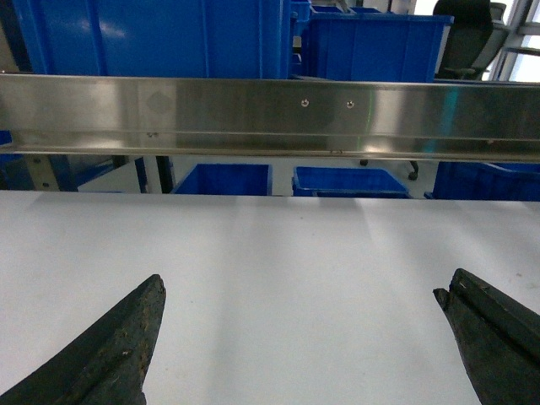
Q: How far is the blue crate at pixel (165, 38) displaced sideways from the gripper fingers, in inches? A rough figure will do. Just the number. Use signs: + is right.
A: -6
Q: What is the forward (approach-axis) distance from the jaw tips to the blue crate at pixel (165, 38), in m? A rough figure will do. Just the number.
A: 0.38
